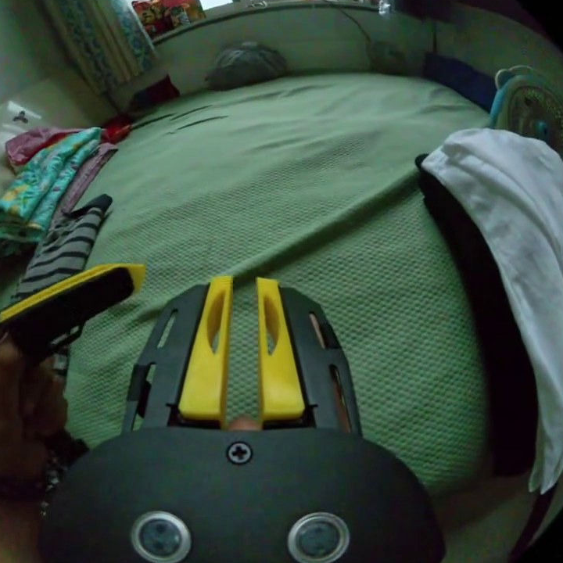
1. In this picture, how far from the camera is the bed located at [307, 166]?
38.1 cm.
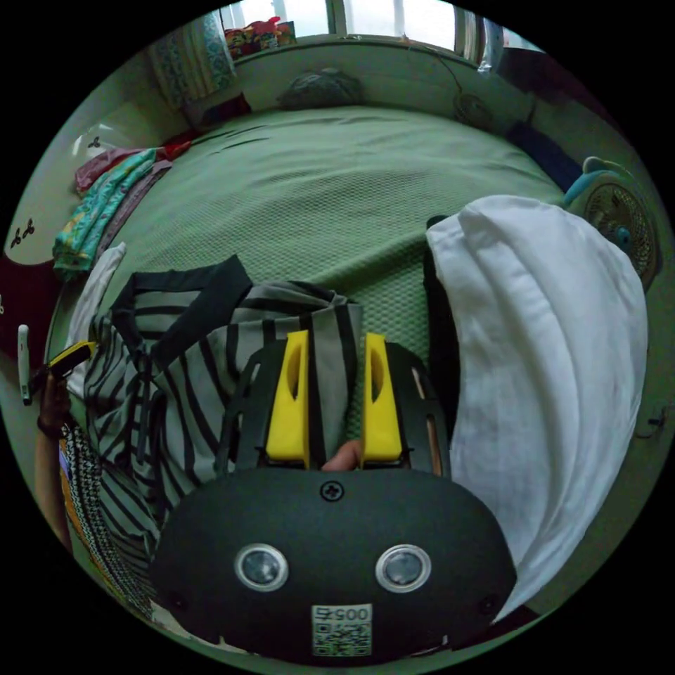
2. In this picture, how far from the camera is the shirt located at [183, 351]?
19.0 cm.
